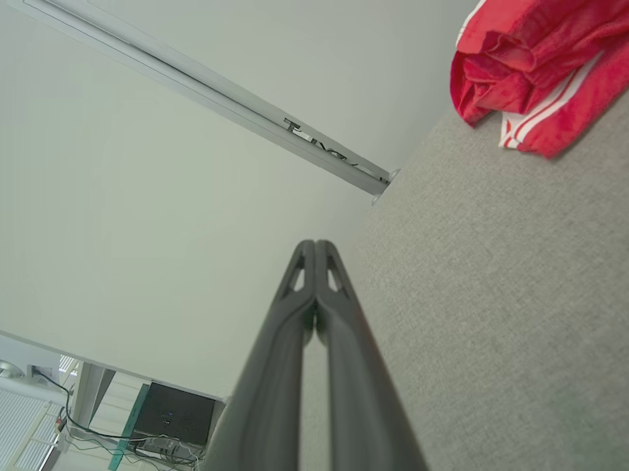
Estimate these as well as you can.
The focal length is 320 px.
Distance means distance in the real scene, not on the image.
point-to-point distance the spot at x=519, y=226–the spot at x=160, y=26: 64.3 centimeters
camera-nearest of the spot at x=160, y=26 and the spot at x=210, y=135: the spot at x=160, y=26
the spot at x=342, y=108 / the spot at x=497, y=217 distance: 48.3 centimeters
measured distance the spot at x=210, y=135 to the spot at x=622, y=78: 63.5 centimeters
